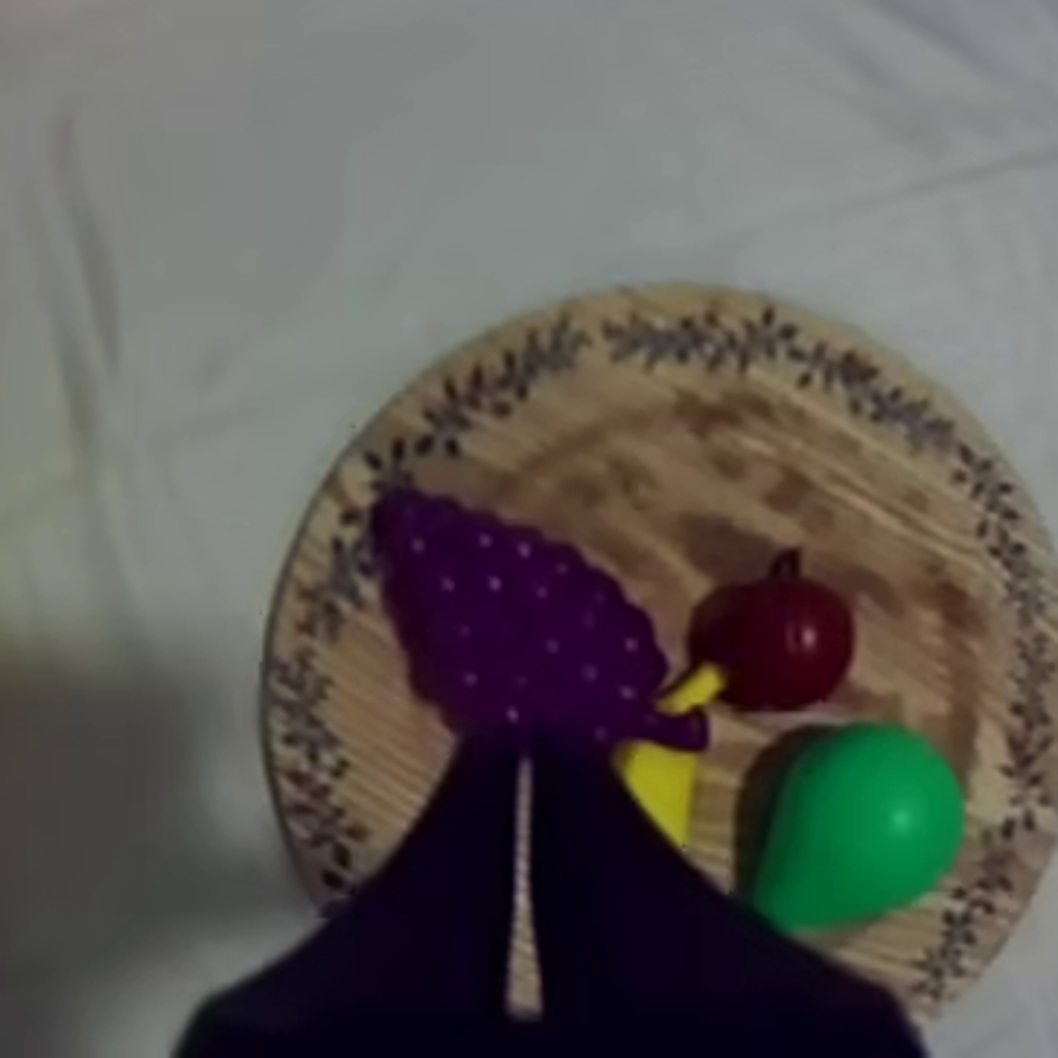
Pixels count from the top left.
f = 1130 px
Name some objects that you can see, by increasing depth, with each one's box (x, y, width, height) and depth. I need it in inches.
1. green toy pear: [749, 726, 216, 204], 14.3 in
2. purple toy grapes: [370, 490, 338, 259], 14.7 in
3. yellow toy banana: [618, 665, 108, 180], 15.2 in
4. red toy fruit: [688, 551, 166, 160], 15.2 in

